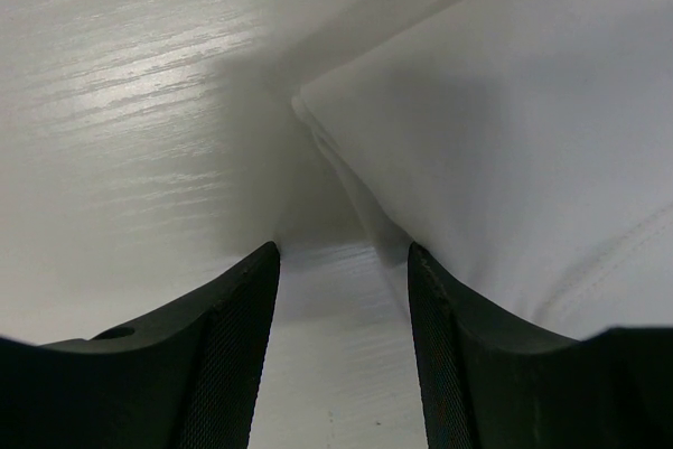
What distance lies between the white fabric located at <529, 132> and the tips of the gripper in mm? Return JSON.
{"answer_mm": 74}

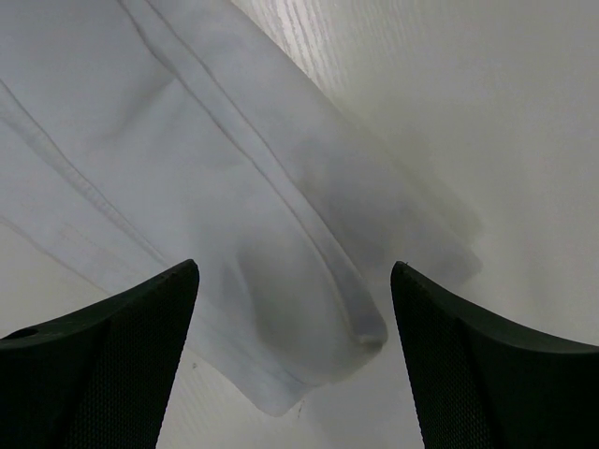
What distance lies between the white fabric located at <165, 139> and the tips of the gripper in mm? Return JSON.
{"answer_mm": 95}

